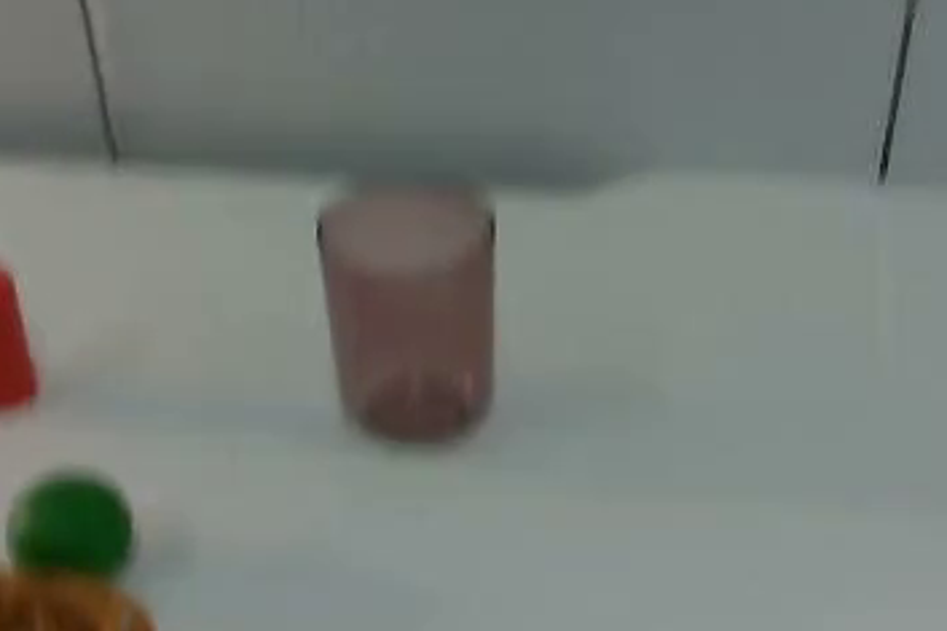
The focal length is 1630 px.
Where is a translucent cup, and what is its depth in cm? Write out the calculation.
Position in the image: (414, 275)
Edges: (404, 193), (414, 442)
Apparent size = sqrt((414 - 404)^2 + (442 - 193)^2) = 249 px
Actual size: about 10.1 cm
Distance = focal length * actual size / apparent size = 1630 * 10.1 / 249 = 66.1 cm
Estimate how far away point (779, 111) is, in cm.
81.9
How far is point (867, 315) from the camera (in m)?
0.74
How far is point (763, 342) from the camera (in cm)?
72.7
